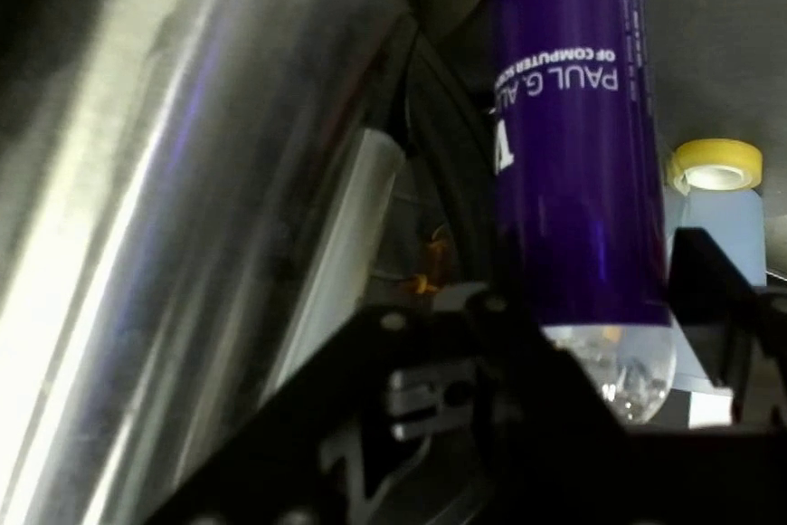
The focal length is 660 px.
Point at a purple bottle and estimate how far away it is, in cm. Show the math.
Location: (571, 100)
Endpoints: (495, 160), (656, 147)
Apparent size = √((656 − 495)² + (160 − 147)²) = 162 px
Physical size ≈ 4.1 cm
Depth = focal length × physical size ÷ apparent size = 660 × 4.1 ÷ 162 = 16.7 cm
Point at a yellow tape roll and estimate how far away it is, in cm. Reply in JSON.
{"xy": [719, 163], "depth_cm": 34.7}
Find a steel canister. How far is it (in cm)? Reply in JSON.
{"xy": [128, 146], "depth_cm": 18.6}
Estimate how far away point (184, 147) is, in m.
0.190
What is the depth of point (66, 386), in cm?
17.4
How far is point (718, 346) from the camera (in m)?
0.138
